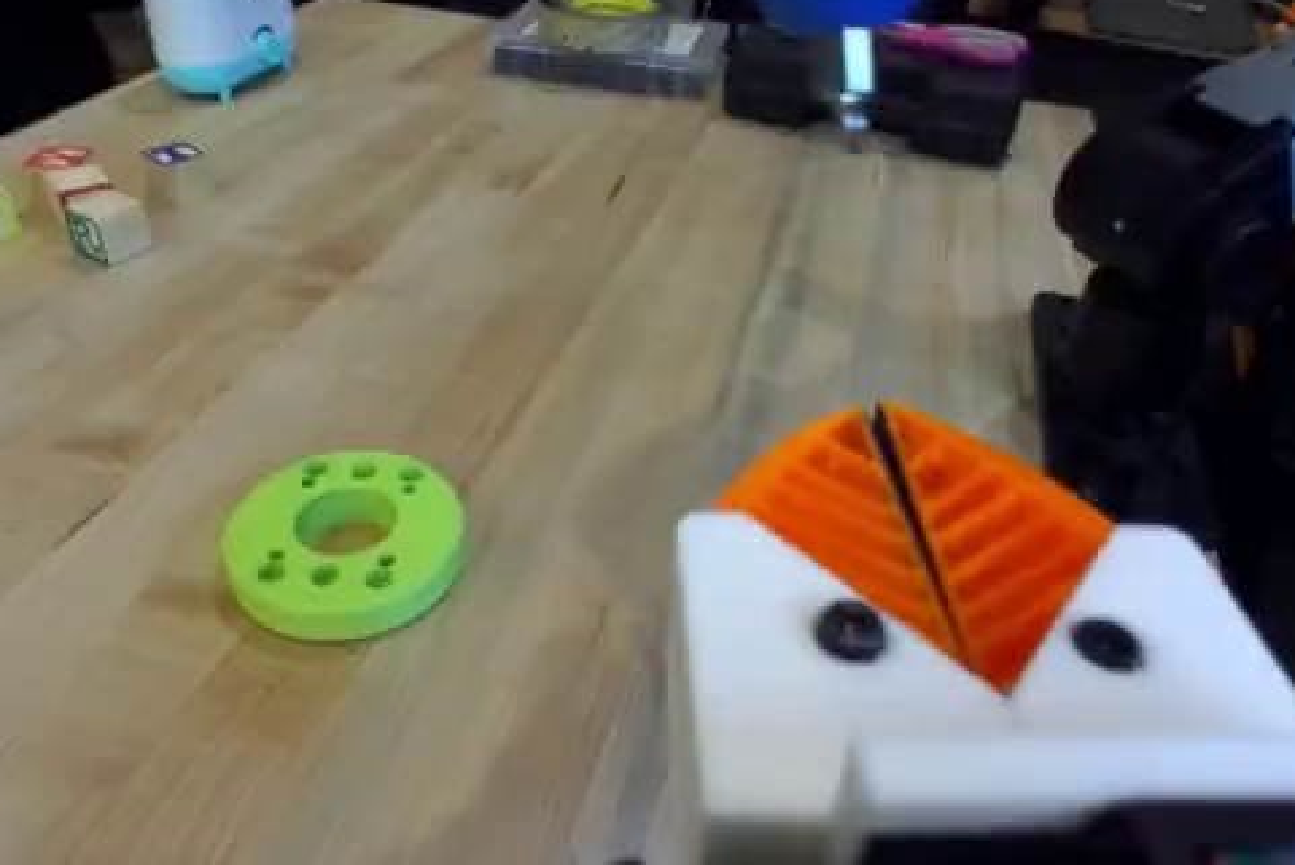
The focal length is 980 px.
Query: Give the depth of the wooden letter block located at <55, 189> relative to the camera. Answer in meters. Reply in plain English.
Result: The camera is 0.562 metres from the wooden letter block located at <55, 189>.
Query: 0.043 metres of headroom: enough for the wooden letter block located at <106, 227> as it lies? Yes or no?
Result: yes
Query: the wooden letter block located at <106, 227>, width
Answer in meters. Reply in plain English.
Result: Probably around 0.044 metres.
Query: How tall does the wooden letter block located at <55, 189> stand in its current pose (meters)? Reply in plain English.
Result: It stands 0.030 metres high.
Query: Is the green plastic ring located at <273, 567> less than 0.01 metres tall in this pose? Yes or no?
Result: no
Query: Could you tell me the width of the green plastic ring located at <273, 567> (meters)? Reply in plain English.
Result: The green plastic ring located at <273, 567>: about 0.086 metres.
